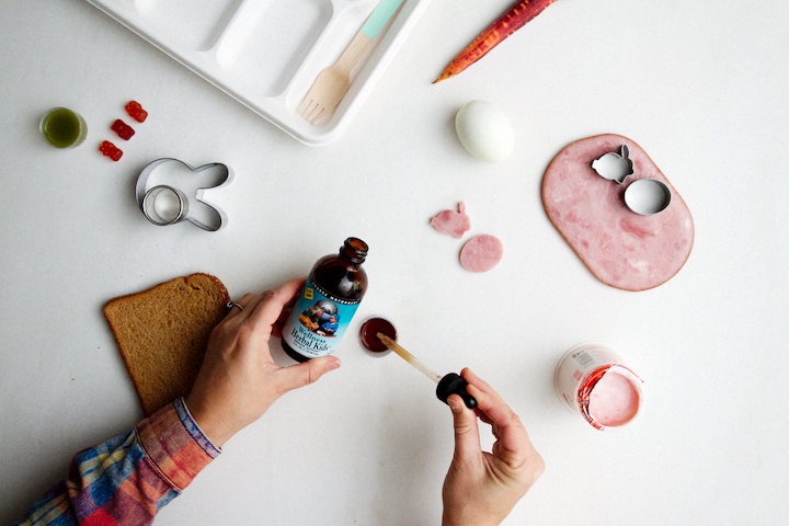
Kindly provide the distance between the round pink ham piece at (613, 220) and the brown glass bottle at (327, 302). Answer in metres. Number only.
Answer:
0.270
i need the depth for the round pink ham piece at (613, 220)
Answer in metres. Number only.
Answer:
0.463
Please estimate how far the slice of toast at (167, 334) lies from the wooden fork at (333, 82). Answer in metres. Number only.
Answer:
0.269
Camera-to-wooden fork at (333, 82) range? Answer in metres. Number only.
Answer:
0.444
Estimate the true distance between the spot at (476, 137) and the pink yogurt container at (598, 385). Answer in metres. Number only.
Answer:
0.231
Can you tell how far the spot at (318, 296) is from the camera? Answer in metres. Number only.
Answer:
0.385
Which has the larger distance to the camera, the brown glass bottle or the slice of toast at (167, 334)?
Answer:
slice of toast
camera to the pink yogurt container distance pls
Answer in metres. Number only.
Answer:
0.419
